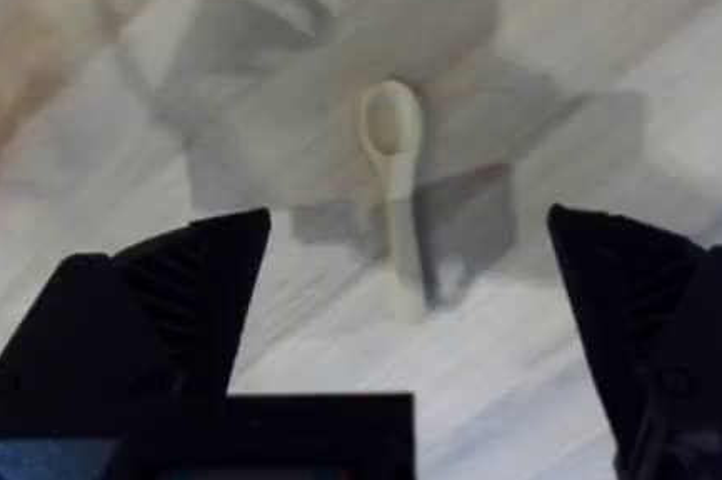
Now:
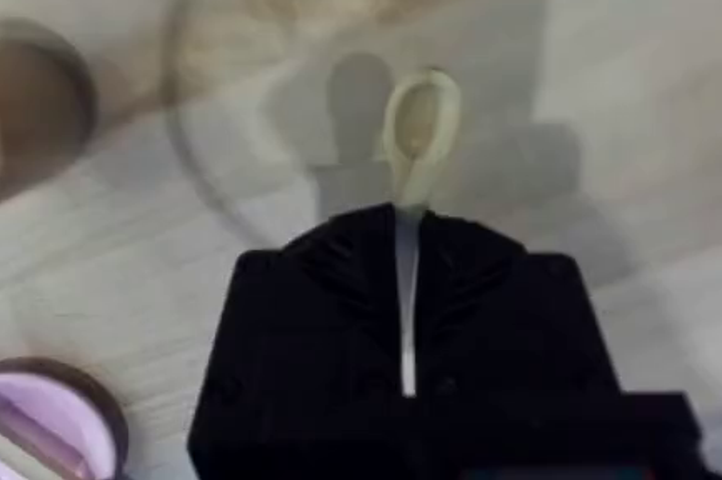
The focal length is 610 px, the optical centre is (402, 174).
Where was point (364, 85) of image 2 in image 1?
[223, 7]
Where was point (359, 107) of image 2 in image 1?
[228, 31]
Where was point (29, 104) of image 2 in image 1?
out of view
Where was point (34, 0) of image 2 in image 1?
out of view
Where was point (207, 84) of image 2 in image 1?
[68, 68]
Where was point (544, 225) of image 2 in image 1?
[471, 83]
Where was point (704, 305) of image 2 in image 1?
[673, 105]
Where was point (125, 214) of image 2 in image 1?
[58, 222]
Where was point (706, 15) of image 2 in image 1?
out of view
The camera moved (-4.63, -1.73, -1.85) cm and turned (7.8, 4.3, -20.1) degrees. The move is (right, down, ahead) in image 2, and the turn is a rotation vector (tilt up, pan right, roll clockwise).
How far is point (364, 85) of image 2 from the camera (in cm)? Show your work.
Match in image 1: (223, 7)
Lens distortion: small
With the camera's turn undone = (223, 7) rotated by (-7.8, -4.3, 20.1) degrees = (234, 32)
Shift in x = 234 - 364 = -130 px
Pixels from centre = 234 - 402 = -168 px
Depth = (focal length * move right - pixels from centre * move ahead) / shift = (610 * (-4.63) - (-168) * (-1.85)) / (-130) = (-2824.3 - 310.8) / (-130) = -3135.1 / (-130) = 24.1 cm
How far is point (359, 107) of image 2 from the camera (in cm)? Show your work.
Match in image 1: (228, 31)
Lens distortion: small
With the camera's turn undone = (228, 31) rotated by (-7.8, -4.3, 20.1) degrees = (230, 55)
Shift in x = 230 - 359 = -129 px
Pixels from centre = 230 - 402 = -172 px
Depth = (focal length * move right - pixels from centre * move ahead) / shift = (610 * (-4.63) - (-172) * (-1.85)) / (-129) = (-2824.3 - 318.2) / (-129) = -3142.5 / (-129) = 24.4 cm
